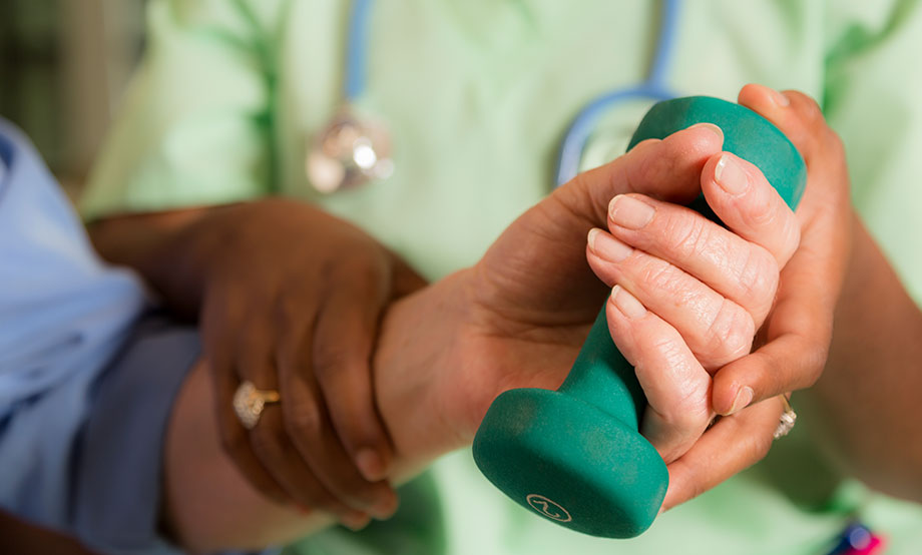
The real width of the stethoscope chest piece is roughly 0.05 meters.
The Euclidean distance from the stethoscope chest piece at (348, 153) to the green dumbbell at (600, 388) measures 0.27 meters.
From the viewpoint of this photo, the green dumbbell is 0.40 meters away.
